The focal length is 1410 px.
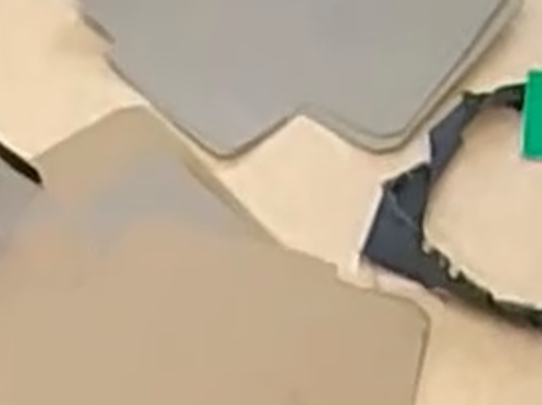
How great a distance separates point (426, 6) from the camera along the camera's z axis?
63.9 centimetres

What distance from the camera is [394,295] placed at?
565 millimetres

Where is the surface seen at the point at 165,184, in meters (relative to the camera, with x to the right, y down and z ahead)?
(-0.044, -0.008, 0.602)

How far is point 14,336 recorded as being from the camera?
0.563 meters

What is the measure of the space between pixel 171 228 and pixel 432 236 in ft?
0.353

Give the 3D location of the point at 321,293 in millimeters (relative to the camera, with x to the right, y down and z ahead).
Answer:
(20, 36, 566)

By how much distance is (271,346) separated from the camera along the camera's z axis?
0.555 metres

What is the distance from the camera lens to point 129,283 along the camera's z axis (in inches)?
22.57

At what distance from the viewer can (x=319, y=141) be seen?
0.610 metres

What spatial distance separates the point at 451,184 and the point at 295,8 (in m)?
0.117

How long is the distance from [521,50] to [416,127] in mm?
64

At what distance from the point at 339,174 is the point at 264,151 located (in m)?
0.035

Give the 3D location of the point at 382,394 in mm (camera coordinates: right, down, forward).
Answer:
(43, 73, 542)

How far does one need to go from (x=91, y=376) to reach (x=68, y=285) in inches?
1.69

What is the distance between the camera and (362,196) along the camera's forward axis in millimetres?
587

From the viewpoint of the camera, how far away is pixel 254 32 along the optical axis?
637 mm

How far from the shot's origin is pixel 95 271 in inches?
22.76

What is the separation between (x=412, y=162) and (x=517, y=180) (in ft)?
0.149
